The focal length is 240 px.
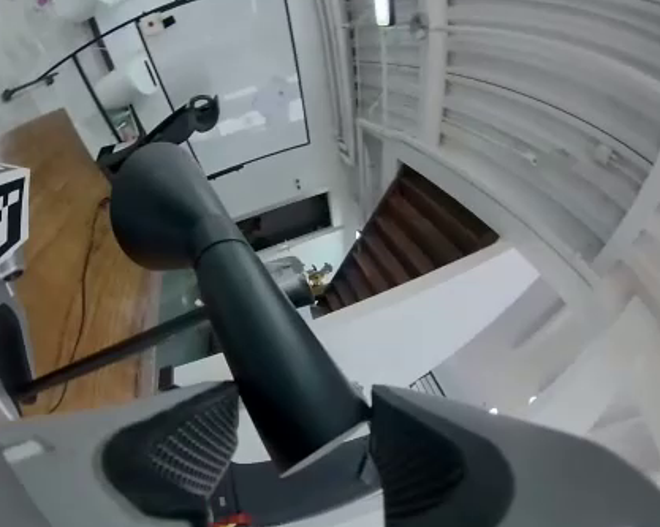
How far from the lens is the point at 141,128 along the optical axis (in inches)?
82.66

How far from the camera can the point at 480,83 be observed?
4.401 feet

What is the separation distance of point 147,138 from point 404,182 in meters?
2.286

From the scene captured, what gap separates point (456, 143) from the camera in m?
1.859

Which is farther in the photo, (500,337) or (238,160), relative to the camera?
(500,337)

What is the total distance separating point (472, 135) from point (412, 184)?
79.5cm

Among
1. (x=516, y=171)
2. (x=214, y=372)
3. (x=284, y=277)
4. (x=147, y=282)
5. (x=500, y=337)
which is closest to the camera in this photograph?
(x=147, y=282)

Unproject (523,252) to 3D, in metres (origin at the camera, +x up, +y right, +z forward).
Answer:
(0.074, 1.259, 1.355)

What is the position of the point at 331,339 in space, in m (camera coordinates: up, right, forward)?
(-0.409, 0.012, 1.255)

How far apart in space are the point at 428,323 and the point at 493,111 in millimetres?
1602

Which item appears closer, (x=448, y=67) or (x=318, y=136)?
(x=448, y=67)

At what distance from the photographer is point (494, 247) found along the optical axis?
1.430 meters

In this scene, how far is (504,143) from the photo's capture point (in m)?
1.430

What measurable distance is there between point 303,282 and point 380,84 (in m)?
2.451

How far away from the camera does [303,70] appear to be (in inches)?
103.74

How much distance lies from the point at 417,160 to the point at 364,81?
1530mm

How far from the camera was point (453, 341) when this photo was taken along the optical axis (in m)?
2.515

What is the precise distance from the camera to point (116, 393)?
37.8 cm

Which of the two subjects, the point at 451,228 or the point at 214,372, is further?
the point at 451,228

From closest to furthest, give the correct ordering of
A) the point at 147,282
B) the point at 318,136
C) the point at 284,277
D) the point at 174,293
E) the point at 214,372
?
the point at 147,282 → the point at 214,372 → the point at 174,293 → the point at 284,277 → the point at 318,136

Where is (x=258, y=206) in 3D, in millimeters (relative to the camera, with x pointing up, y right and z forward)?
(945, -1161, 3762)

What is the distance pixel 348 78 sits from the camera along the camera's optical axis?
2.626m

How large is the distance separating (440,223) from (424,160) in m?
0.598
